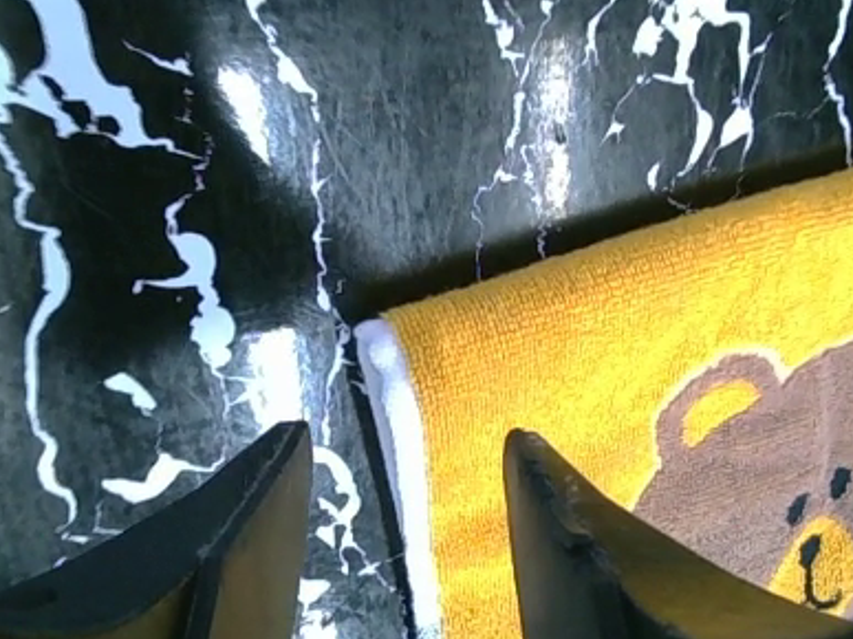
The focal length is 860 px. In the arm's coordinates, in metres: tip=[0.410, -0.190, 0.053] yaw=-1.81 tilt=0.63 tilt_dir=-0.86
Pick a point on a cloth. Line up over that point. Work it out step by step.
Cloth: pixel (838, 380)
Where the gripper would land: (335, 367)
Error right in the image ≈ 0.136 m
Error up in the image ≈ -0.019 m
Image right, in the arm's axes = (cos(yaw), sin(yaw)) = (cos(-1.81), sin(-1.81)) = (-0.237, -0.972)
Image up, in the arm's axes = (-sin(yaw), cos(yaw)) = (0.972, -0.237)
Move = error right × image right + error up × image up = 0.136 × (-0.237, -0.972) + (-0.019) × (0.972, -0.237) = (-0.051, -0.128) m
Target = tip + move = (0.410, -0.190) + (-0.051, -0.128) = (0.359, -0.318) m
Length of the move = √((-0.051)² + (-0.128)²) = 0.138 m
Lined up before moving (within 0.02 m)? 0.138 ≥ 0.02, so no
